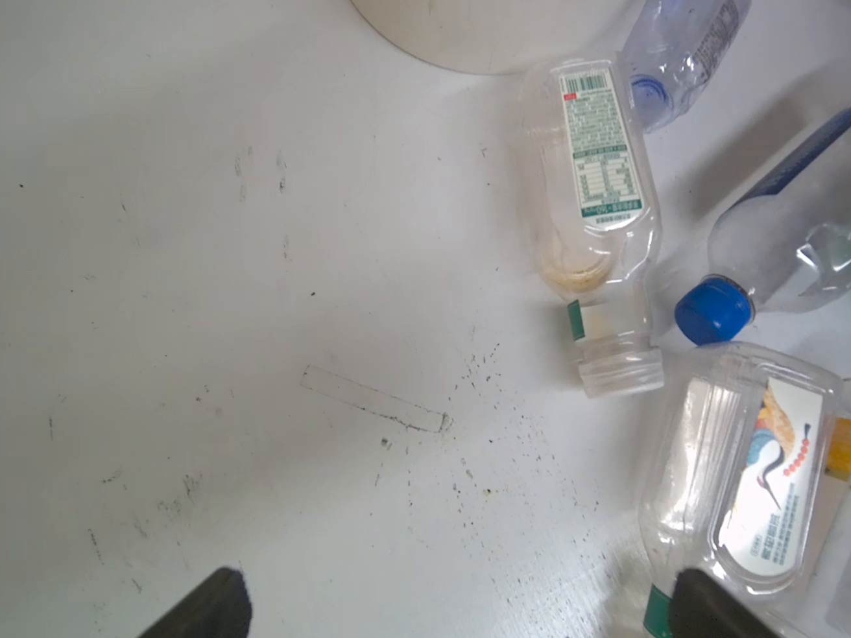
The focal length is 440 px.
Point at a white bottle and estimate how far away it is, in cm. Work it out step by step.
Pixel: (586, 178)
Opposite edges: (564, 62), (627, 393)
Span in pixels = √((627 − 564)² + (393 − 62)²) = 337 px
True span ≈ 15.5 cm
Distance from the camera = focal length × true span ÷ span in pixels = 440 × 15.5 ÷ 337 = 20.2 cm
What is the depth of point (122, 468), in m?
0.239
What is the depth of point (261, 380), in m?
0.247
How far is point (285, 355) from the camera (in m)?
0.249
